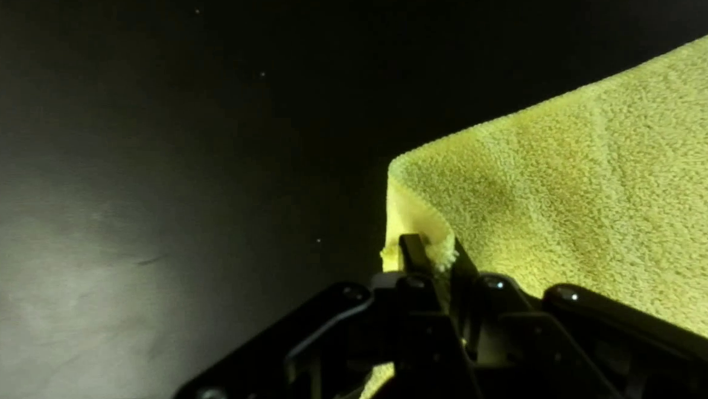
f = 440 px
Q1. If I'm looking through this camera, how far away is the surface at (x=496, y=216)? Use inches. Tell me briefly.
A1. It's about 8 in away.

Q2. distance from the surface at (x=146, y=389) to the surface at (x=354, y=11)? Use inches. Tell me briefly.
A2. It's about 8 in.

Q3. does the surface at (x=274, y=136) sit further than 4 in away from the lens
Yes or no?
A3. yes

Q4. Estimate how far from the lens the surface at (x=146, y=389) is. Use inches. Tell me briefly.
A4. I'd say 8 in.

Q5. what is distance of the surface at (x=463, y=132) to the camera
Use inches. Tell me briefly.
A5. The camera is 8 in from the surface at (x=463, y=132).

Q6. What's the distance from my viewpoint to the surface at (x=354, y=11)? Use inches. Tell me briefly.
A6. About 8 in from the camera.

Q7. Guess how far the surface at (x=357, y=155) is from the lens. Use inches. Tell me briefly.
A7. Roughly 8 in from the viewpoint.

